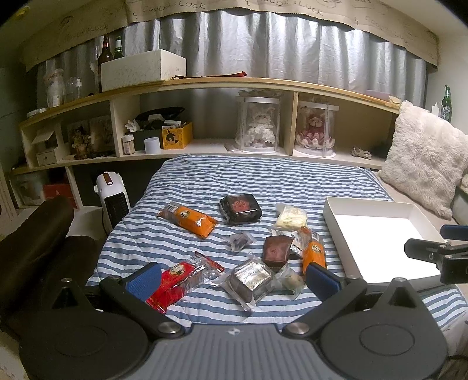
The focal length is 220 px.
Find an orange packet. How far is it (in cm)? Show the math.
Pixel: (195, 222)
Edges: (183, 227), (192, 209)
Size in the image = sqrt((192 - 183)**2 + (227 - 209)**2) = 20 px
True size ~ 4.2 cm
Depth = focal length * true size / size in the image = 220 * 4.2 / 20 = 46.2 cm
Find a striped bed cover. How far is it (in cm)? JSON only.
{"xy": [194, 181], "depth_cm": 60.6}
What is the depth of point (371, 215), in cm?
52.1
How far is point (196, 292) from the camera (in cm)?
32.4
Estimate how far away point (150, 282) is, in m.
0.123
